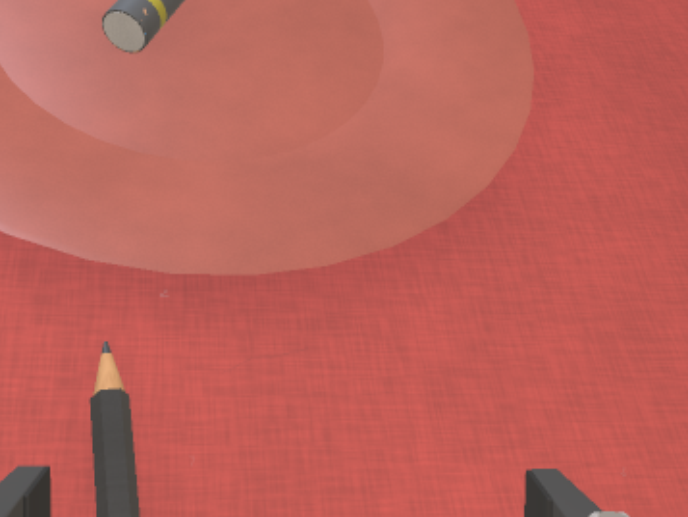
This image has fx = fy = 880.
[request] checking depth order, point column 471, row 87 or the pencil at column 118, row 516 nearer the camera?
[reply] Closer: the pencil at column 118, row 516
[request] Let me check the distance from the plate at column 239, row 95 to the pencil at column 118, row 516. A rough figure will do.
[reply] Roughly 162 mm in a straight line.
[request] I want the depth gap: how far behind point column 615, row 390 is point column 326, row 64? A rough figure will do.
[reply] About 56 mm further away.
